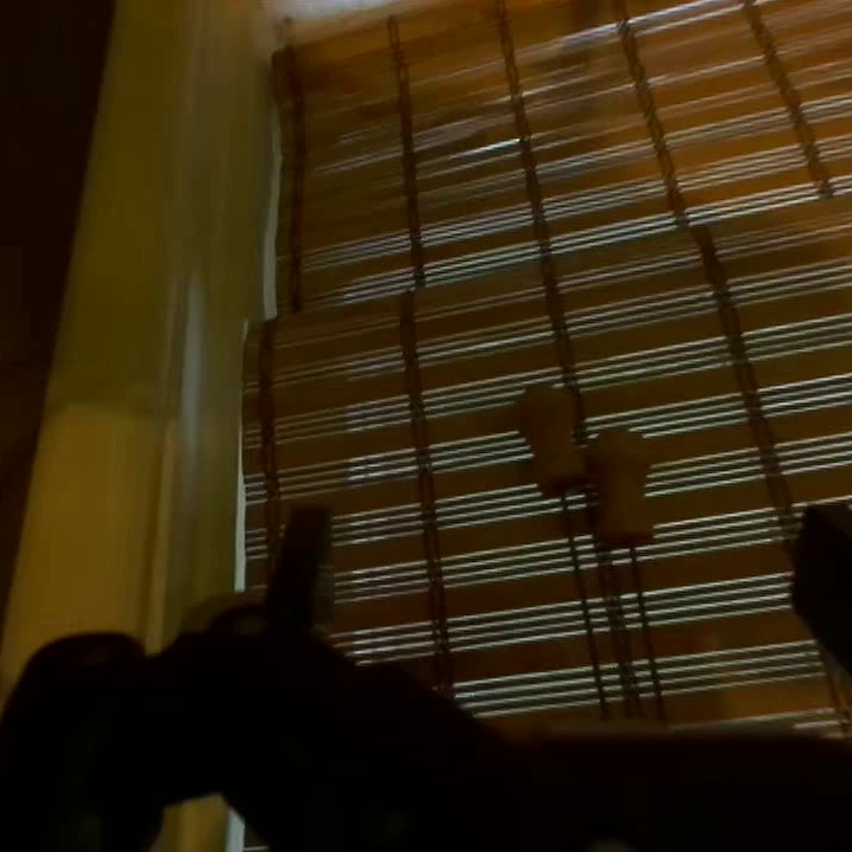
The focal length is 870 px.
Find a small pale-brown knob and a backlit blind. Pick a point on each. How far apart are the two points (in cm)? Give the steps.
Small pale-brown knob: pixel (544, 406), depth ≈ 28.4 cm
Backlit blind: pixel (770, 220), depth ≈ 30.0 cm
Difference across the image ≈ 10.3 cm
Depth difference = 30.0 - 28.4 = 1.6 cm
Straight-line distance = √(difference across the image² + depth difference²) = √(10.3² + 1.6²) = 10.4 cm
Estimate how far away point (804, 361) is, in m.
0.275
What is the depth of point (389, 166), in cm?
40.2
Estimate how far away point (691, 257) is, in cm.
30.0
